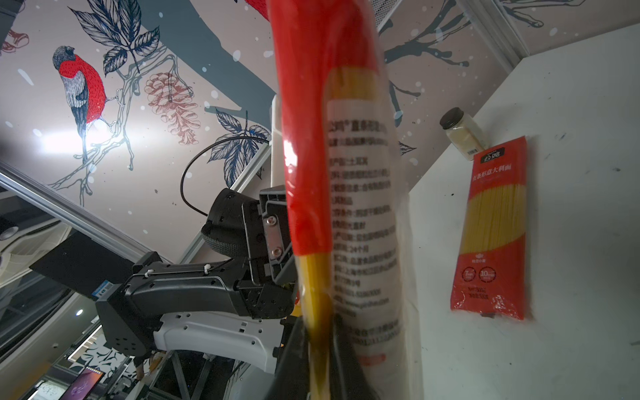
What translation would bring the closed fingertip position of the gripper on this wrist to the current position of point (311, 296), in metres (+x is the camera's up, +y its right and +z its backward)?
(0.018, -0.002, 0.015)

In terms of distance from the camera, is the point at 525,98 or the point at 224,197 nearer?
the point at 224,197

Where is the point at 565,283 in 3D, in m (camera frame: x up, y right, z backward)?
(-0.092, 0.278, -0.252)

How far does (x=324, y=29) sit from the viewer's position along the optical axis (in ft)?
0.234

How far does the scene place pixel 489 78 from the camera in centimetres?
60.9

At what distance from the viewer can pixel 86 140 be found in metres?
0.562

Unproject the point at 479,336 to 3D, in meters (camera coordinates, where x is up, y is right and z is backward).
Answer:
(-0.168, 0.207, -0.289)

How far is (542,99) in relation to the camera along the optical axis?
0.427m

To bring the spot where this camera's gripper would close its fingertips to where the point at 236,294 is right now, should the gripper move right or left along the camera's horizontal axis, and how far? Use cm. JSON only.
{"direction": "left", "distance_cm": 9.9}

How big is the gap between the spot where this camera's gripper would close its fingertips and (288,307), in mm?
193

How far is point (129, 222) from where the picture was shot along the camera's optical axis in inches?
24.58

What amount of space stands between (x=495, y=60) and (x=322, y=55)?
76.6 cm

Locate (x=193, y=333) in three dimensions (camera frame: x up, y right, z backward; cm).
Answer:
(-19.9, -19.4, -34.6)

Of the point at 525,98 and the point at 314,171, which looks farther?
the point at 525,98

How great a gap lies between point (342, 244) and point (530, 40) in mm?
770

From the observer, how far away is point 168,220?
0.634 m

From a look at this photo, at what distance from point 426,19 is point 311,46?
2.200 ft

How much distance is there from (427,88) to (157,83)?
2.263ft

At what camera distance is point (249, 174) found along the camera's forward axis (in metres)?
0.585

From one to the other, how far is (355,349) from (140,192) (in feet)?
2.383

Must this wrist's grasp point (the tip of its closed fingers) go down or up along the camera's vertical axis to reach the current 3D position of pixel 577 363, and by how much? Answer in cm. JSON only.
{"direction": "down", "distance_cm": 9.9}

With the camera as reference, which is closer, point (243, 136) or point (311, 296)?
point (311, 296)

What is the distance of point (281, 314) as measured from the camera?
0.899 feet

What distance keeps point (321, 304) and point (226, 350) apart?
14.23 inches

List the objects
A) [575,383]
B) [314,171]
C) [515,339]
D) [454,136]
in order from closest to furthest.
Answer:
[314,171] < [575,383] < [515,339] < [454,136]

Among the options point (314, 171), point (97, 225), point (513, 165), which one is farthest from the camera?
point (97, 225)

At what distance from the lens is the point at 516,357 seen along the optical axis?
9.83 inches
